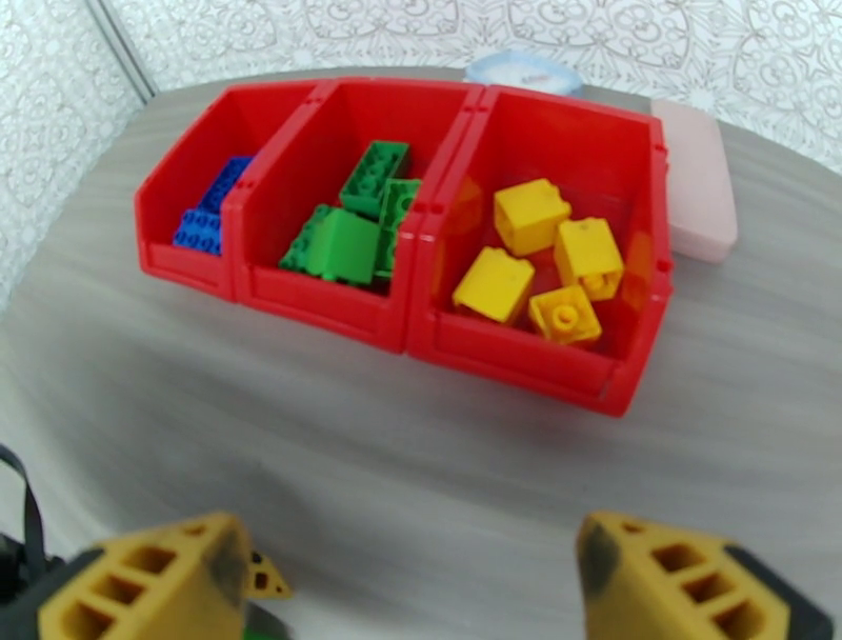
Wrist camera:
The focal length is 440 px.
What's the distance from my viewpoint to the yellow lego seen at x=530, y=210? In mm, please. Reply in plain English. It's 258 mm away.
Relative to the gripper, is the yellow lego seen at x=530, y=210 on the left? No.
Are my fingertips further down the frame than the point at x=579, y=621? No.
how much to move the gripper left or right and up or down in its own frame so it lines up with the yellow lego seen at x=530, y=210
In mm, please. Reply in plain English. The sideways and vertical offset from the gripper's axis to the yellow lego seen at x=530, y=210 is 67 mm right and 28 mm up.
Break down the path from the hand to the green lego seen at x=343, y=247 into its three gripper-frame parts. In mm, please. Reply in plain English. The green lego seen at x=343, y=247 is 46 mm left, 7 mm up and 188 mm forward.
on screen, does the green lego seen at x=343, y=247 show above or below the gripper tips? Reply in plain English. In the frame, the green lego seen at x=343, y=247 is above the gripper tips.
